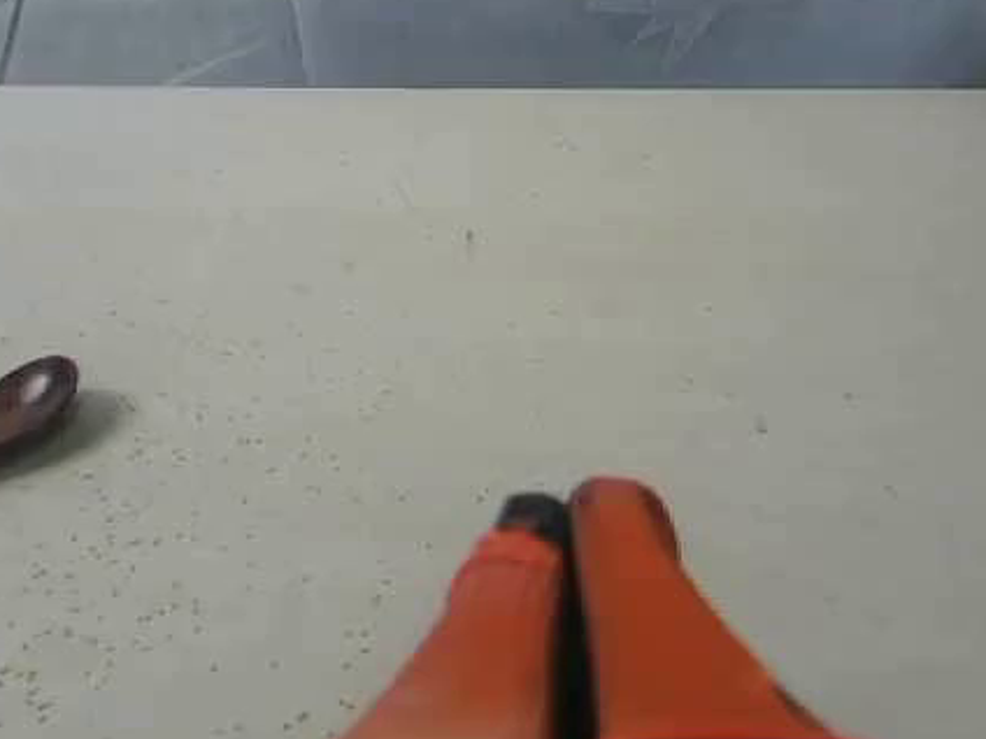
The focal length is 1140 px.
- TCP lateral offset to the spoon near <29, 400>: Left by 18.8 centimetres.
- gripper approach distance the spoon near <29, 400>: 27.2 centimetres.
